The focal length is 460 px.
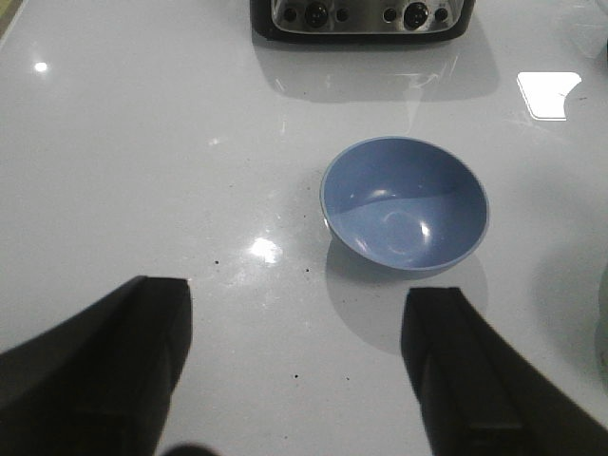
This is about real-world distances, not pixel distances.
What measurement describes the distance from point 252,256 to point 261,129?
154 millimetres

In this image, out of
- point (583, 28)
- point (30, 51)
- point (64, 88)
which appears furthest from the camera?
point (583, 28)

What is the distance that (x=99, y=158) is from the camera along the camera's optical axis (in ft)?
1.534

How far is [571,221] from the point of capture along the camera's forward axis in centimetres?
43.2

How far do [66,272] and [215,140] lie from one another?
0.614ft

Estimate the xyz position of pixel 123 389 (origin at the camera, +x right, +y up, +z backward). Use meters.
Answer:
(-0.030, -0.030, -0.078)

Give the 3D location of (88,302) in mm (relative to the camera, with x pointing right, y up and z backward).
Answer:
(-174, -77, -378)

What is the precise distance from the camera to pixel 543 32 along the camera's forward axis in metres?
0.606

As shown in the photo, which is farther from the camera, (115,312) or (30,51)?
(30,51)

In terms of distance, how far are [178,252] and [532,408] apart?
36.3cm

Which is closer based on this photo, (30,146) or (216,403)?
(216,403)

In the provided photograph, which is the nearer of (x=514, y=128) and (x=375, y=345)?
(x=375, y=345)

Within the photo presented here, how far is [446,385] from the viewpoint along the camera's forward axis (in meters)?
0.080

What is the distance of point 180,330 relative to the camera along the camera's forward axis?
0.334ft

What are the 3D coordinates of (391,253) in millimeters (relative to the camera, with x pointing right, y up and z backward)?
(76, -40, -407)

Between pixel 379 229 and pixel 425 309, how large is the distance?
0.322 m

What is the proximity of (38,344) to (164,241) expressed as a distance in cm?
34.0

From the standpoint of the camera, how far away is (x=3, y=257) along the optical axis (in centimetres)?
40.1

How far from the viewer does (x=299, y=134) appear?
49.3 centimetres

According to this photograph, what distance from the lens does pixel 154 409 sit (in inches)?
3.34

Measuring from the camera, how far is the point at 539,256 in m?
0.411

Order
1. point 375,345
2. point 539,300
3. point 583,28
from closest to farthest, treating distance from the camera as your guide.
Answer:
point 375,345 < point 539,300 < point 583,28

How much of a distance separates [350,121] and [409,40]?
145 millimetres
